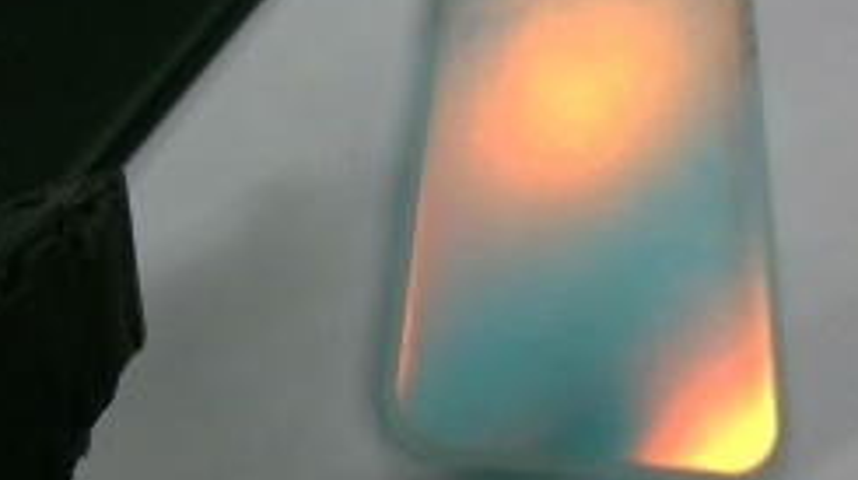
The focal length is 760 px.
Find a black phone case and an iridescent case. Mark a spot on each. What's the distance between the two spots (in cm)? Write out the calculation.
Black phone case: at (1, 82), depth ≈ 17.2 cm
Iridescent case: at (583, 359), depth ≈ 15.2 cm
Offset in the image plane ≈ 14.1 cm
Depth offset = 17.2 − 15.2 = 2.0 cm
Total distance = √(offset in the image plane² + depth offset²) = √(14.1² + 2.0²) = 14.2 cm
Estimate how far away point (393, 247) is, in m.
0.163
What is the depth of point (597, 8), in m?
0.188
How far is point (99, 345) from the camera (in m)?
0.081
